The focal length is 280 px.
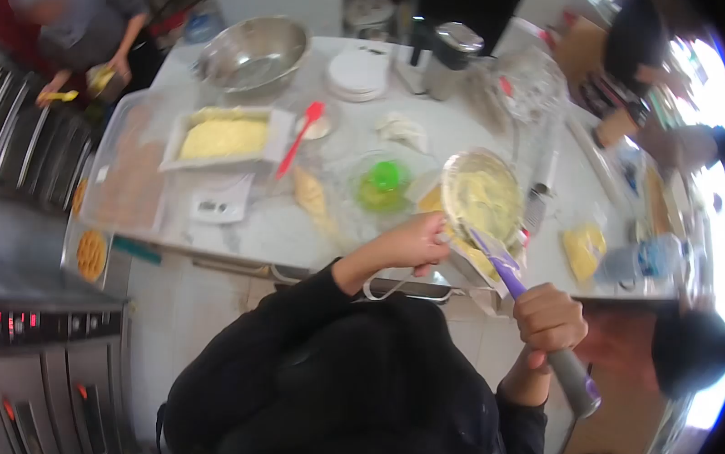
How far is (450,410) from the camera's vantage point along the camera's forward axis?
0.216 m

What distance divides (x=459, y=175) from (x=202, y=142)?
0.451 meters

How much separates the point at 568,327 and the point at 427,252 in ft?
0.594

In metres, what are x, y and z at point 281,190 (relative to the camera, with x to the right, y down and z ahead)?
(-0.151, -0.071, 0.511)

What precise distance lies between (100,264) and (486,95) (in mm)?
1376

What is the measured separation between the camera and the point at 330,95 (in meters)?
0.574

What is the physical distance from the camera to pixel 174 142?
426 mm

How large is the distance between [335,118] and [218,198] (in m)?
0.286

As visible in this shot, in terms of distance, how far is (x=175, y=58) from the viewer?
0.562 metres

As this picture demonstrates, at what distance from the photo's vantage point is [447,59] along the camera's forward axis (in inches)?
19.19

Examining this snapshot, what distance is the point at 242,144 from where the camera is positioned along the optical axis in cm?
44.1

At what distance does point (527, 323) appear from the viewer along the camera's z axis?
204 mm

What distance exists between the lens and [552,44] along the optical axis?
2005mm

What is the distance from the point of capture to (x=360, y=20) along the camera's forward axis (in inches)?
55.11

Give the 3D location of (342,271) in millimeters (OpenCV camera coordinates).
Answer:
(-22, 51, 321)

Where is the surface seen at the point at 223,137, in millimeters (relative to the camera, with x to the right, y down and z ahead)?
(-249, -165, 445)
